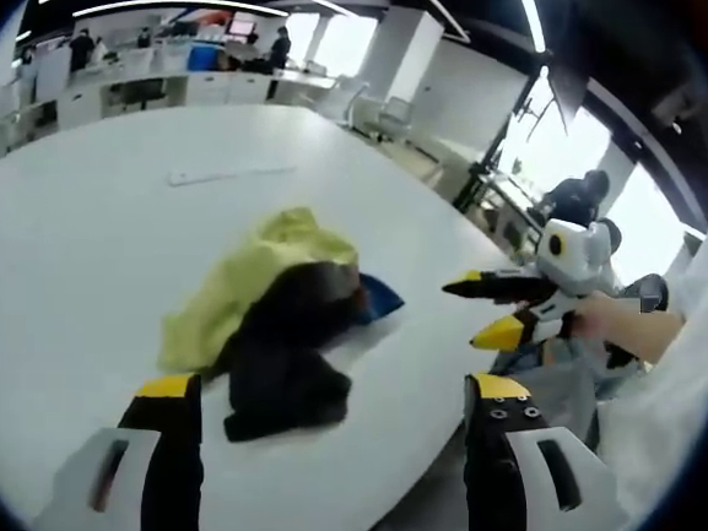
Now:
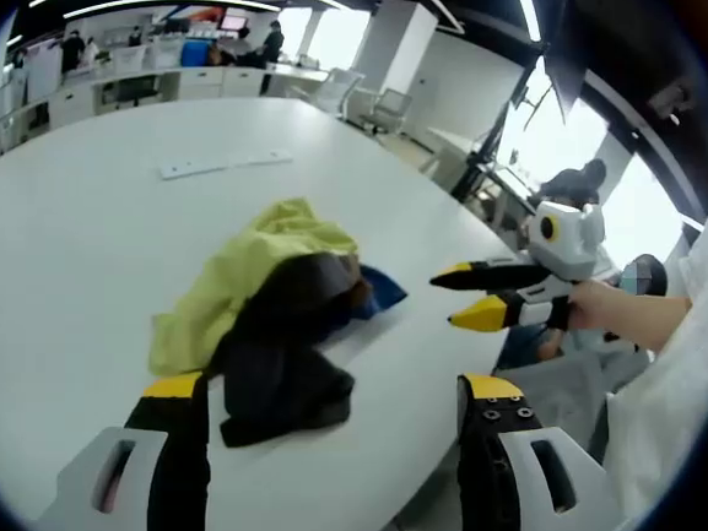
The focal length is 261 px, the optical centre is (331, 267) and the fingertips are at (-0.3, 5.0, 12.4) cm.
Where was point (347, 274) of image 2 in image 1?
[347, 282]
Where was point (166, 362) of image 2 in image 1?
[175, 359]
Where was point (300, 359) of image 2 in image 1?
[301, 361]
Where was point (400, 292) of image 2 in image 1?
[398, 300]
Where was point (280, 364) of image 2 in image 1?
[283, 365]
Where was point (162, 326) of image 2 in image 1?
[172, 326]
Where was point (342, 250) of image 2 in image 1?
[344, 260]
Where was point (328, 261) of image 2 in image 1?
[329, 270]
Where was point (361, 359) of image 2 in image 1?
[359, 363]
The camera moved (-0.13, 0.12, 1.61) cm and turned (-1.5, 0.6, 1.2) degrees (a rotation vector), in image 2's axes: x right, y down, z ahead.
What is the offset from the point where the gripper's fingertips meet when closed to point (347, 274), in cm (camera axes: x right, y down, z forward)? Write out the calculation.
In image 1: (347, 282)
Lens distortion: small
Without the rotation = (347, 282) rotated by (1.5, -0.6, -1.2) degrees = (344, 275)
Shift in x = 344 - 347 = -3 px, too small to triangulate
Depth: about 27.3 cm
Right of the camera = (x - centre x) * depth / focal length = (347 - 331) * 27.3 / 261 = 1.7 cm
Down from the camera = (y - centre y) * depth / focal length = (274 - 267) * 27.3 / 261 = 0.7 cm
From the fingertips = (right, down, depth) - fingertips = (1.7, 0.7, 27.3) - (-0.3, 5.0, 12.4) = (2.0, -4.3, 14.9) cm
Between the fingers? no
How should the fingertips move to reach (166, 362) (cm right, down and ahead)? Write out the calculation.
In image 1: (175, 359)
Lens distortion: too large to triangulate
Depth: about 16.8 cm
Right of the camera: about -13.2 cm
Down from the camera: about 7.6 cm
From the fingertips = (right, down, depth) - fingertips = (-13.2, 7.6, 16.8) - (-0.3, 5.0, 12.4) = (-12.9, 2.6, 4.4) cm
Between the fingers? no
